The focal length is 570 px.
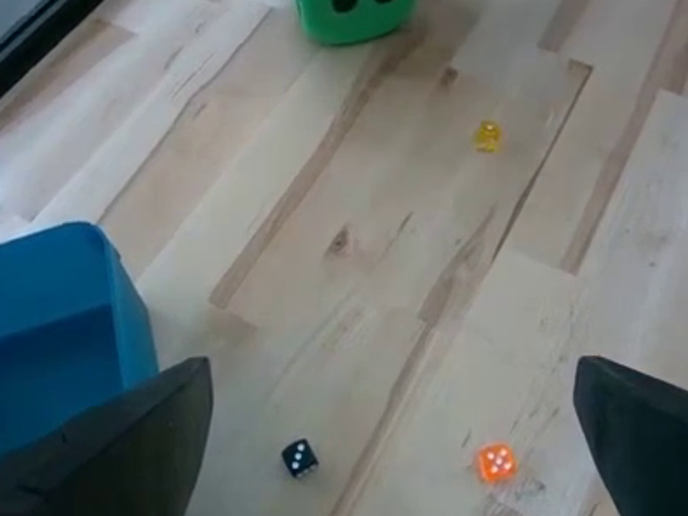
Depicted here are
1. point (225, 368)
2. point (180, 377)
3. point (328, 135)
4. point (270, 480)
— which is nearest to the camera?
point (180, 377)

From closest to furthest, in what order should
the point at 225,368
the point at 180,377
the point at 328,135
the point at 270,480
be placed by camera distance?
the point at 180,377
the point at 270,480
the point at 225,368
the point at 328,135

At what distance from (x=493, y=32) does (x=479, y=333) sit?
0.748ft

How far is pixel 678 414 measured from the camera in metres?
0.08

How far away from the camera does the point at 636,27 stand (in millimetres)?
396

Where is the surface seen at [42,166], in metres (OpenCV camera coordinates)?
(-0.199, -0.060, 0.374)

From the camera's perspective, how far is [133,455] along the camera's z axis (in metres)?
0.07

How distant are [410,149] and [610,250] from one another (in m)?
0.13

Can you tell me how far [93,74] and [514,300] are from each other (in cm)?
33.2

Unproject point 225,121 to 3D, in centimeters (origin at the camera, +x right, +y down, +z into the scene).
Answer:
(-7.9, -9.1, 38.1)

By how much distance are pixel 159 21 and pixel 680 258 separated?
392 mm

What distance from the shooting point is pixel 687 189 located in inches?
13.05

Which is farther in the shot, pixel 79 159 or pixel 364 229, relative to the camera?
pixel 79 159

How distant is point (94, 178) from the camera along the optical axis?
14.41 inches

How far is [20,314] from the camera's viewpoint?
311 millimetres

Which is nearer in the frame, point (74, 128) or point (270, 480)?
point (270, 480)

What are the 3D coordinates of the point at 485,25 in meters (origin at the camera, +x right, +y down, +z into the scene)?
(0.101, -0.166, 0.407)

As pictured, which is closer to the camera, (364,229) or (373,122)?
(364,229)

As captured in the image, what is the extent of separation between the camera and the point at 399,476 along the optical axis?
0.27 metres

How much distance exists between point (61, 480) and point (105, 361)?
10.53 inches

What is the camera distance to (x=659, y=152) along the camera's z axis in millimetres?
345

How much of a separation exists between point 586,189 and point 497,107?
8.0 cm

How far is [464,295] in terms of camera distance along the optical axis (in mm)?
310
